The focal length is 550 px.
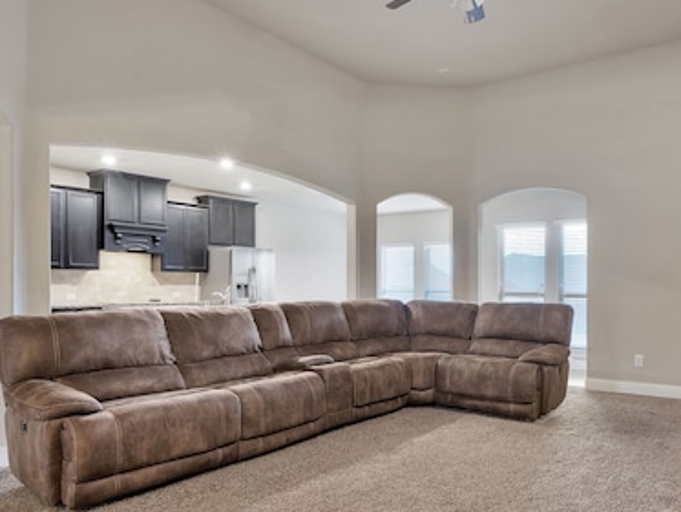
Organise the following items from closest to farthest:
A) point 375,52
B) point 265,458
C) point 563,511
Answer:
1. point 563,511
2. point 265,458
3. point 375,52

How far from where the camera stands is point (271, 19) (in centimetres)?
521

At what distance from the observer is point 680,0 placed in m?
4.35

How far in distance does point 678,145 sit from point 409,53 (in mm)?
2842

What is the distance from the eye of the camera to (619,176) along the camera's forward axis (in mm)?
5445

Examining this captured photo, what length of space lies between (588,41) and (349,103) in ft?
8.68

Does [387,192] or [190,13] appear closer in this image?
[190,13]

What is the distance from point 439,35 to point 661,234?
2.92 metres

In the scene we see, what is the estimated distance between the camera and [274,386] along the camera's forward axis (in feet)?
12.1

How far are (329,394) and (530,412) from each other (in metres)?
1.60

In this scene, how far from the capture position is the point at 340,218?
36.4 ft

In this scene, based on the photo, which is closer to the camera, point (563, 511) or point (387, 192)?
point (563, 511)

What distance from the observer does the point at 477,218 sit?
21.5ft

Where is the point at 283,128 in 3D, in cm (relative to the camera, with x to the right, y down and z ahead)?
(-53, -126, 567)

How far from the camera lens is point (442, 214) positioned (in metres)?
9.94

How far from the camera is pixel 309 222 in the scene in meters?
10.8

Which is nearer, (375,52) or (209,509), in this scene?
(209,509)

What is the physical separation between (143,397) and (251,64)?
129 inches

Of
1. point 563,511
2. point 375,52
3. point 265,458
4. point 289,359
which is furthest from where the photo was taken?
point 375,52

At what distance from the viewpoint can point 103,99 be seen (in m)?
4.26

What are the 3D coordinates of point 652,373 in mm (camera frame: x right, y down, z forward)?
(3122, 1175, 5116)

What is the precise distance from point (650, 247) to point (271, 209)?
6.81 m

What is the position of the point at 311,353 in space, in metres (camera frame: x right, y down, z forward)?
(-0.23, 0.84, 4.76)
